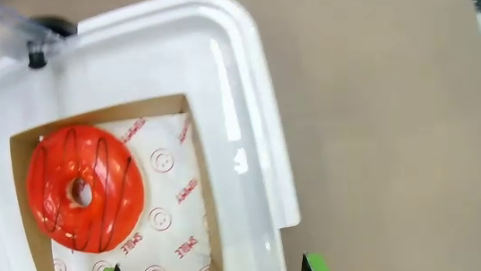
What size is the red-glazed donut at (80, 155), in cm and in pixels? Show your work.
Actual size ≈ 9.2 cm
Opposite edges: (55, 131), (114, 248)
Size in the image = √((114 − 55)² + (248 − 131)²) = 131 px
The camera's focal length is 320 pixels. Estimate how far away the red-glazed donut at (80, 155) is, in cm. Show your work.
Depth = focal length × actual size ÷ size in the image = 320 × 9.2 ÷ 131 = 22.5 cm
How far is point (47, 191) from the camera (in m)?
0.213
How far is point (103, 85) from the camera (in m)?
0.239
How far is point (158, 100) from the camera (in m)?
0.213
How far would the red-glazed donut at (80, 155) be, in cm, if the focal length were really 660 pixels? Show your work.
Depth = focal length × actual size ÷ size in the image = 660 × 9.2 ÷ 131 = 46.4 cm
